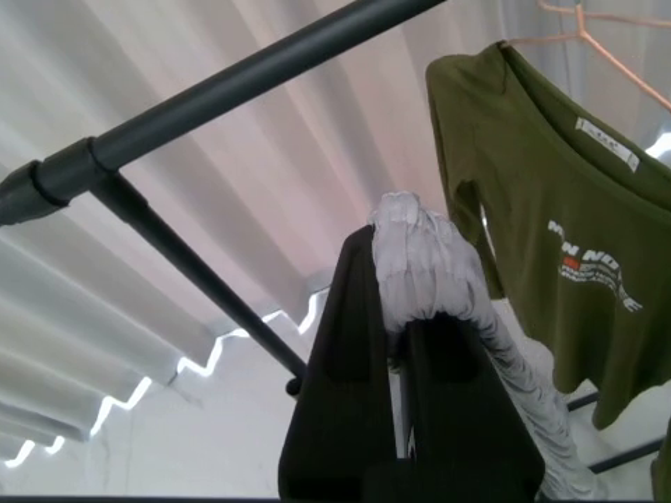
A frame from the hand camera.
**Question:** Assess if pixel x=527, y=28 is at a larger distance from the camera than pixel x=192, y=410. (Y/N)
**Answer:** N

**Question:** Quick one: depth of pixel x=51, y=417, in m? Round it.
**Answer:** 1.5 meters

**Question:** How much distance separates the camera from pixel x=129, y=470, in m? Round it.
**Answer:** 1.5 meters

**Question:** Pick the farther one: pixel x=25, y=429 or pixel x=571, y=71.
**Answer:** pixel x=25, y=429

**Question:** depth from camera for pixel x=243, y=280
In m, please. Round it.
**Answer:** 1.4 meters

